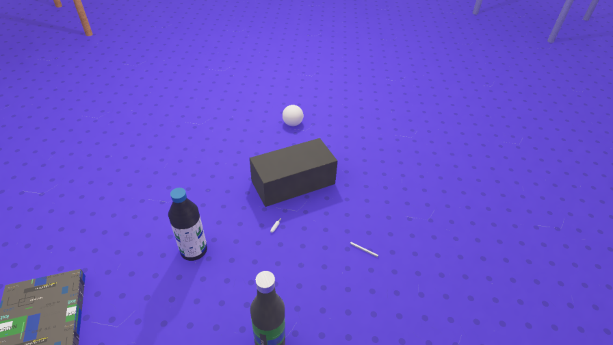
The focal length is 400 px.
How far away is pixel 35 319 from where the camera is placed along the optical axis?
79.0 cm

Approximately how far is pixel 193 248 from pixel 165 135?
1.594ft

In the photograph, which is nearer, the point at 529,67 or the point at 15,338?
the point at 15,338

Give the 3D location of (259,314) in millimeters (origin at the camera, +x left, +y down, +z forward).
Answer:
(78, 237, 675)

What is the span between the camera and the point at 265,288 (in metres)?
0.629

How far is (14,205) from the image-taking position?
1.031m

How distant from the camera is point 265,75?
152.1 cm

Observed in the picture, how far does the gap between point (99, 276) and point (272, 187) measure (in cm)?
43.5

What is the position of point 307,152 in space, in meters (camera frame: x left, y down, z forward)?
(-0.003, -0.054, 1.078)

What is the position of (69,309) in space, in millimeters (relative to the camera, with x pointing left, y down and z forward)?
(472, 272, 807)

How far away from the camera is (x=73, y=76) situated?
1.480 meters

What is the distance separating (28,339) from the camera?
76.1 centimetres

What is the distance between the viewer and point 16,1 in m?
1.944

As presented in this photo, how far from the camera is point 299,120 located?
4.157 ft

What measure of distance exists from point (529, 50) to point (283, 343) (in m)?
1.617

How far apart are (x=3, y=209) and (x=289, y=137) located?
2.541ft

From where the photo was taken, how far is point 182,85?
1454 millimetres

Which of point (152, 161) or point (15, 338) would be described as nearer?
point (15, 338)

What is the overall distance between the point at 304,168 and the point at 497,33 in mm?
1341

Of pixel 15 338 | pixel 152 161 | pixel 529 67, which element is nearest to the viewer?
pixel 15 338

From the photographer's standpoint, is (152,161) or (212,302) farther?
(152,161)

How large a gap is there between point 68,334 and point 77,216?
33.3 centimetres

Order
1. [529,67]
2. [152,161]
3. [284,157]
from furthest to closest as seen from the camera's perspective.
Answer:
[529,67]
[152,161]
[284,157]
